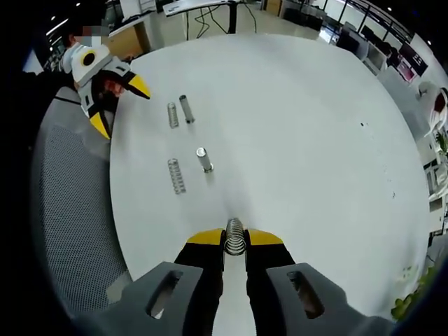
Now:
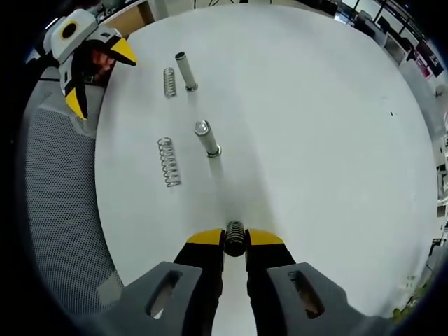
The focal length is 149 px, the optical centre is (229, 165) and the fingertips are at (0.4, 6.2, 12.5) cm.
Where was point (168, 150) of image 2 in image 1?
[175, 168]
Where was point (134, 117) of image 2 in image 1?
[145, 140]
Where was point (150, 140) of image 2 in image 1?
[161, 159]
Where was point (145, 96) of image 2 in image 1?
[152, 122]
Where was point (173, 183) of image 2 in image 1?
[180, 191]
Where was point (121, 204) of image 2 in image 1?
[135, 208]
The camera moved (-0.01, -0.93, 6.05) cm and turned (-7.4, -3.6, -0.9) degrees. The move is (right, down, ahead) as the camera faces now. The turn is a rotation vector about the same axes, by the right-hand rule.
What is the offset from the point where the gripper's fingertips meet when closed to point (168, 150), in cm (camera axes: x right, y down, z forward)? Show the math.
Same point in image 1: (175, 168)
Lens distortion: too large to triangulate
Depth ≈ 15.4 cm
Right of the camera ≈ -6.7 cm
Down from the camera ≈ -1.7 cm
From the fingertips = (right, down, depth) − fingertips = (-6.7, -1.7, 15.4) − (0.4, 6.2, 12.5) = (-7.1, -7.9, 2.9) cm
Between the fingers? no
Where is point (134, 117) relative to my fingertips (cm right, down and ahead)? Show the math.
Same point in image 1: (145, 140)
Lens distortion: too large to triangulate
Depth ≈ 16.8 cm
Right of the camera ≈ -13.1 cm
Down from the camera ≈ -6.8 cm
From the fingertips = (right, down, depth) − fingertips = (-13.1, -6.8, 16.8) − (0.4, 6.2, 12.5) = (-13.5, -13.0, 4.3) cm
Between the fingers? no
